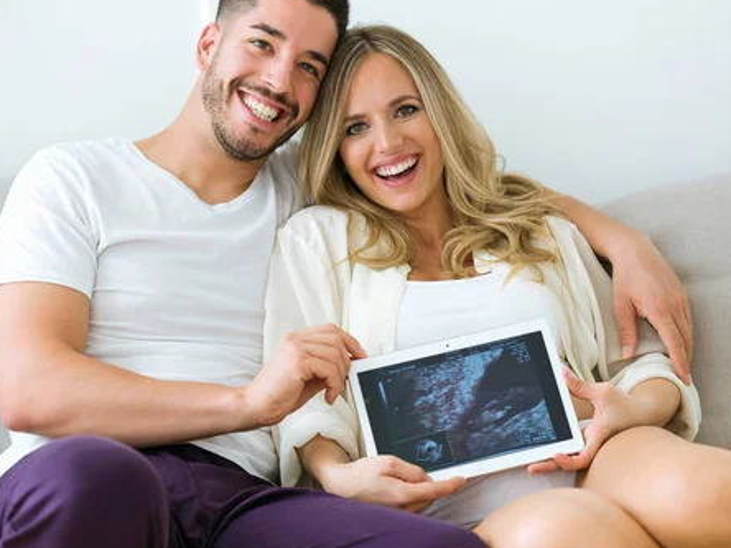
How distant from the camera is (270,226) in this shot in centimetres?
178

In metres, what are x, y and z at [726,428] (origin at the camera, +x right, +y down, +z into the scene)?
(0.54, 0.23, 1.71)

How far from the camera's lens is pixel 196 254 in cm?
167

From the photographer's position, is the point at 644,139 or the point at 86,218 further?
the point at 644,139

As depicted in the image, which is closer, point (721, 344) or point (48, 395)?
point (48, 395)

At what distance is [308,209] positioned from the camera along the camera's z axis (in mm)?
1811

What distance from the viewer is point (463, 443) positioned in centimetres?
149

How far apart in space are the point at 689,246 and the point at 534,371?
1.63 ft

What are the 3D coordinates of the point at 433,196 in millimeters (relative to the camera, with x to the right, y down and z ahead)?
(112, -127, 1893)

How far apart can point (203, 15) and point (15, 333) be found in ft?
3.00

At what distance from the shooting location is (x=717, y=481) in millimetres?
1256

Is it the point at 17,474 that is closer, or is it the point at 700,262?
the point at 17,474

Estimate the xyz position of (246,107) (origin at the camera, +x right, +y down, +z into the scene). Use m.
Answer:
(-0.18, -0.26, 1.77)

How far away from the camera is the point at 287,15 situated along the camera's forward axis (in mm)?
1771

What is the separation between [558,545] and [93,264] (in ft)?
2.45

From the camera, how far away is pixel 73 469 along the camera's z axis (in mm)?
1100

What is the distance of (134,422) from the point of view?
143cm

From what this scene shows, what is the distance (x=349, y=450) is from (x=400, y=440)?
12cm

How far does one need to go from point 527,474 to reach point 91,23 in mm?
1180

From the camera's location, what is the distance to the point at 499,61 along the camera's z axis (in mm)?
2313

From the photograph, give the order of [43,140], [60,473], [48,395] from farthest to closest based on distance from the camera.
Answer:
[43,140] > [48,395] > [60,473]

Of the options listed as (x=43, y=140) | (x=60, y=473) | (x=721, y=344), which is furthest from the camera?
(x=43, y=140)

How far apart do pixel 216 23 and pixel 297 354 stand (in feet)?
2.22
